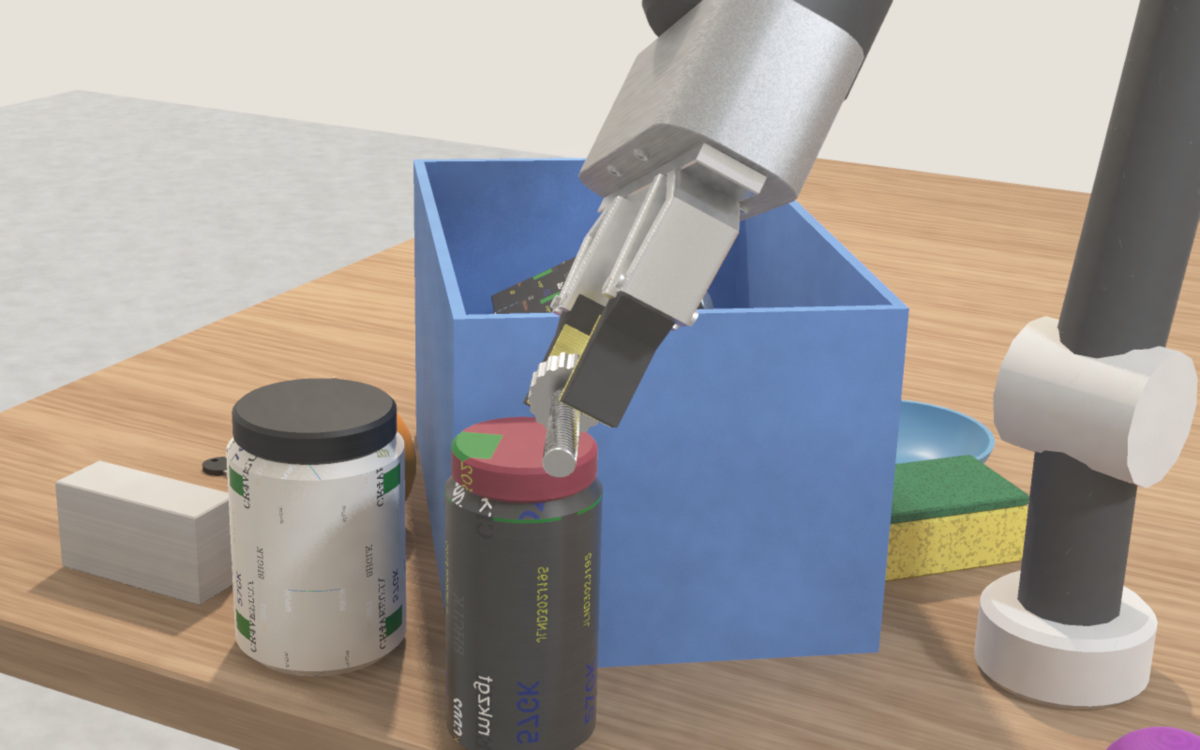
<question>what is distance of the block @ column 145, row 531 to the camera
Report lengths in millimeters. No need to be exact.</question>
<answer>Approx. 861 mm</answer>
<question>The bolt @ column 557, row 414 is how far from the camera (millimeters)? No need to be exact.</question>
<answer>Approx. 523 mm</answer>
<question>How much distance separates the camera from the sponge @ column 952, row 518 (millimeters)? No need to be exact.</question>
<answer>Approx. 903 mm</answer>
<question>What is the depth value of the jar @ column 520, row 591 (millimeters)? No need to be exact.</question>
<answer>Approx. 700 mm</answer>
